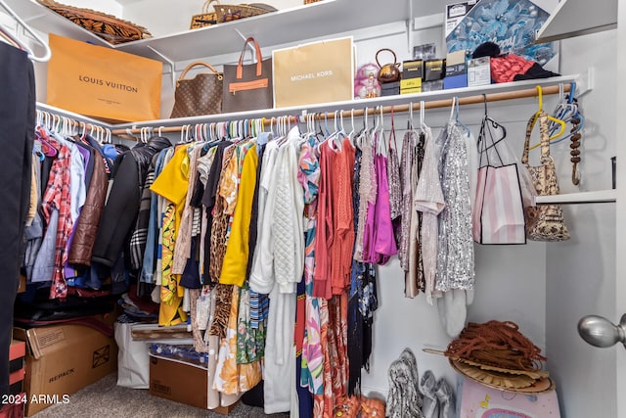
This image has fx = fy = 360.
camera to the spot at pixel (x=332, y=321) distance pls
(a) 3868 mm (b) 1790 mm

b

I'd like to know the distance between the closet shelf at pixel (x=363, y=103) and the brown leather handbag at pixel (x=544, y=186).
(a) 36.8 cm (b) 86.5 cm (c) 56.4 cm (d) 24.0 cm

b

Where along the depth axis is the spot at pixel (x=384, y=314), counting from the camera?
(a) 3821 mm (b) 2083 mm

b

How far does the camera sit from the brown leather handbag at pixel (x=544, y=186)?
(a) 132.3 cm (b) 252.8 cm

a

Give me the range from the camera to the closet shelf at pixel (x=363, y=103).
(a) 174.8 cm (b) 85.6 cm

a

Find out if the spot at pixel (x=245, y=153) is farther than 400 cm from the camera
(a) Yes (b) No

b

